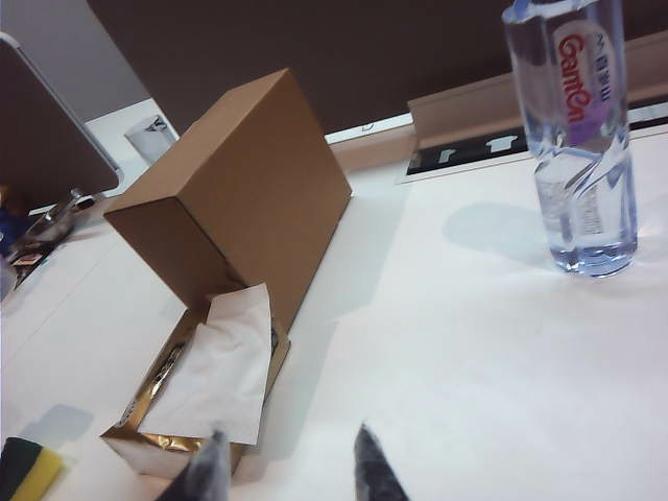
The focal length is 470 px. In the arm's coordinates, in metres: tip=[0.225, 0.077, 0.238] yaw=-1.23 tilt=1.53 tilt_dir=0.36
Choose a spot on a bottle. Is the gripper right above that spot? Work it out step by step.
Bottle: pixel (565, 42)
Going straight down, the gripper lands: below the image
Gap right in the image ≈ 0.130 m
Gap up in the image ≈ 0.222 m
Image right, in the arm's axes = (cos(yaw), sin(yaw)) = (cos(-1.23), sin(-1.23)) = (0.334, -0.942)
Image up, in the arm's axes = (-sin(yaw), cos(yaw)) = (0.942, 0.334)
Move = gap right × image right + gap up × image up = 0.130 × (0.334, -0.942) + 0.222 × (0.942, 0.334) = (0.253, -0.048) m
Target = tip + move = (0.225, 0.077) + (0.253, -0.048) = (0.478, 0.029) m
Length of the move = √(0.253² + (-0.048)²) = 0.258 m
Lined up (within 0.02 m)? 0.258 ≥ 0.02, so no
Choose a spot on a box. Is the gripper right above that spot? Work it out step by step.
Box: pixel (237, 209)
Going straight down, the gripper lands: below the image
Gap right in the image ≈ -0.124 m
Gap up in the image ≈ 0.299 m
Image right, in the arm's axes = (cos(yaw), sin(yaw)) = (cos(-1.23), sin(-1.23)) = (0.334, -0.942)
Image up, in the arm's axes = (-sin(yaw), cos(yaw)) = (0.942, 0.334)
Move = gap right × image right + gap up × image up = -0.124 × (0.334, -0.942) + 0.299 × (0.942, 0.334) = (0.240, 0.217) m
Target = tip + move = (0.225, 0.077) + (0.240, 0.217) = (0.465, 0.294) m
Length of the move = √(0.240² + 0.217²) = 0.324 m
Lined up (within 0.02 m)? 0.324 ≥ 0.02, so no
